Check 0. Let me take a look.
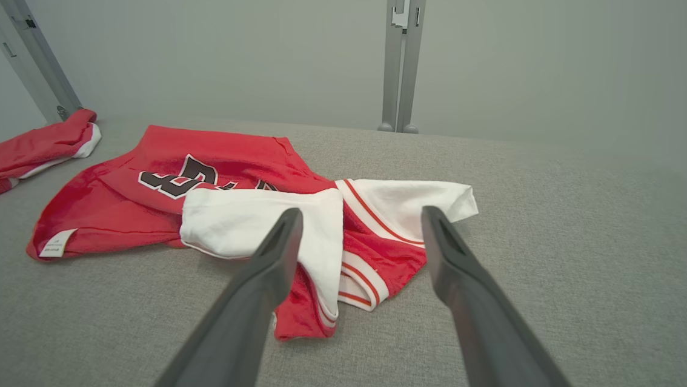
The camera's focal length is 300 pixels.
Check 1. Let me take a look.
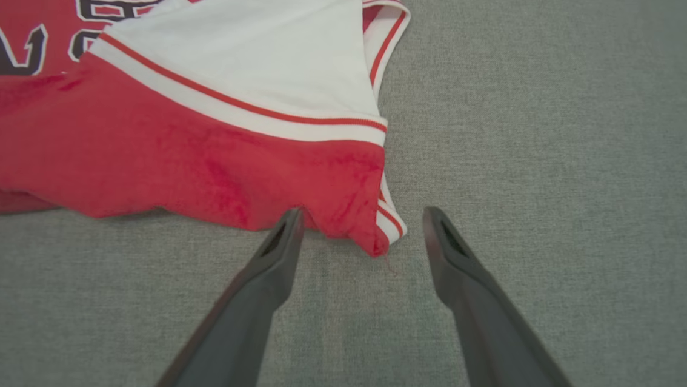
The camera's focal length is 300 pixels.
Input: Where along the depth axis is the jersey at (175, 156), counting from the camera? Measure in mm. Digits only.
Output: 146
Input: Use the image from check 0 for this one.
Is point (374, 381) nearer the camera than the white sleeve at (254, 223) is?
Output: yes
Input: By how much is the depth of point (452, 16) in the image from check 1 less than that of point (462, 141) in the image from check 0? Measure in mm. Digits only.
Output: 270
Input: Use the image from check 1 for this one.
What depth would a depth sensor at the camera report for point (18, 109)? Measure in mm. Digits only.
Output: 150
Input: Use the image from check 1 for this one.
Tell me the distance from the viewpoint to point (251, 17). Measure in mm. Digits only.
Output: 166
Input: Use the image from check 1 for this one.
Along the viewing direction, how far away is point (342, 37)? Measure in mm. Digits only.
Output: 173
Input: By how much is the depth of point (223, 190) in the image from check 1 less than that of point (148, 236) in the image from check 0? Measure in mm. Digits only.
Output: 142
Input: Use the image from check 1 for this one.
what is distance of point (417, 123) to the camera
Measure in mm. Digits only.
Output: 174
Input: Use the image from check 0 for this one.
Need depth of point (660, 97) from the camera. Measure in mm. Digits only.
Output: 602
